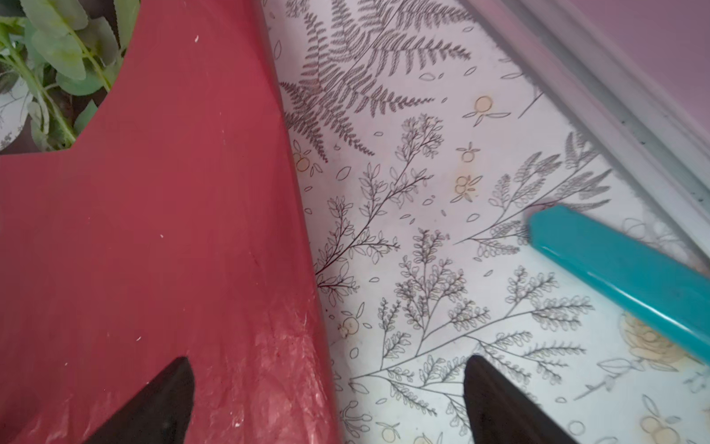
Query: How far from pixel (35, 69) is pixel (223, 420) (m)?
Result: 0.277 m
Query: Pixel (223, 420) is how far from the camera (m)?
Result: 0.150 m
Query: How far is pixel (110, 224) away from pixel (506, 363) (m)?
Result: 0.239 m
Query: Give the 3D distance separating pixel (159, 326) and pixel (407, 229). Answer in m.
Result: 0.148 m
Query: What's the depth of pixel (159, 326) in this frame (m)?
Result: 0.163 m
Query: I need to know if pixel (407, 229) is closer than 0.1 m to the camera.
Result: nope
